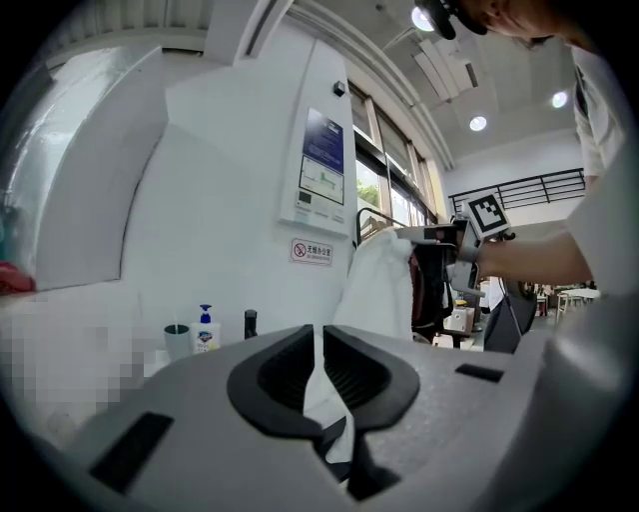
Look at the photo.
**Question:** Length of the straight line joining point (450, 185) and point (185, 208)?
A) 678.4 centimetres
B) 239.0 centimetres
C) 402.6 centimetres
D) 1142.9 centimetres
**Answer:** A

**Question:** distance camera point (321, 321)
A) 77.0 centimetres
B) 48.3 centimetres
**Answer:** A

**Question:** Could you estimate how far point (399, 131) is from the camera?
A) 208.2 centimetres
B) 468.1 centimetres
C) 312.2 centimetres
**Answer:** C

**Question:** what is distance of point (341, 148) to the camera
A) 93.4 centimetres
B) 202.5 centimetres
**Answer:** A

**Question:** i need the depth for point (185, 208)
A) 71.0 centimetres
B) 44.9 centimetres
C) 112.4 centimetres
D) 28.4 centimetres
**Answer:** B

